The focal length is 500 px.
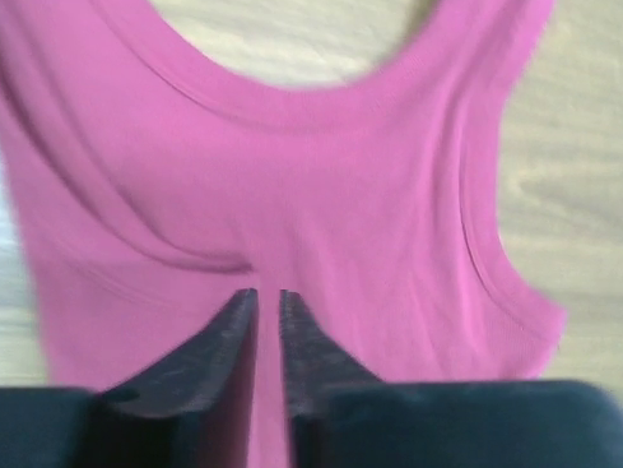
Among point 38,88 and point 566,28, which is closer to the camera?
point 38,88

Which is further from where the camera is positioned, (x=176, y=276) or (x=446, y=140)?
(x=446, y=140)

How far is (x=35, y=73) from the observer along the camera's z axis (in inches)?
7.60

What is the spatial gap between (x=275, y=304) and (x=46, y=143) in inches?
4.83

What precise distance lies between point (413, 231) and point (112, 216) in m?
0.153

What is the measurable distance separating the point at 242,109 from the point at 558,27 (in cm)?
20.4

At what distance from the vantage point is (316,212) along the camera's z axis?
0.810 ft

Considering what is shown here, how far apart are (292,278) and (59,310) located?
0.345 ft

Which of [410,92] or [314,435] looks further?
[410,92]

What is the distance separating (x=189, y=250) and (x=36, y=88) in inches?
3.54

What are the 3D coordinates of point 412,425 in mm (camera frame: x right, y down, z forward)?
(7, 12, 32)

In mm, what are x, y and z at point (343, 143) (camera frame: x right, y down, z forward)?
(16, -45, 250)

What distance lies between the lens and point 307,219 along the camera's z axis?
24.5cm

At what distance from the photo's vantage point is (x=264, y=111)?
0.233 metres

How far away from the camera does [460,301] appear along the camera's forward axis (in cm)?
28.8

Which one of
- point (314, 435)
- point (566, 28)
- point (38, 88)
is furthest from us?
point (566, 28)

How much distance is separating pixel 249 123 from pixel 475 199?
138 millimetres

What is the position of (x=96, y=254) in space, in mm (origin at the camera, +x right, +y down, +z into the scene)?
(-91, 9, 207)

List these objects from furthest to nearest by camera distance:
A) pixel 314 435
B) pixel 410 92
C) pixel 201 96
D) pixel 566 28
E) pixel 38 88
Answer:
pixel 566 28 → pixel 410 92 → pixel 201 96 → pixel 38 88 → pixel 314 435

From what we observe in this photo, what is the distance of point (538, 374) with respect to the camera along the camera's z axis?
1.043ft

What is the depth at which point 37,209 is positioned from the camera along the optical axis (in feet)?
0.645

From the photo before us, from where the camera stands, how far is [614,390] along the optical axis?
347mm

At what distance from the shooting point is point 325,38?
0.243 metres
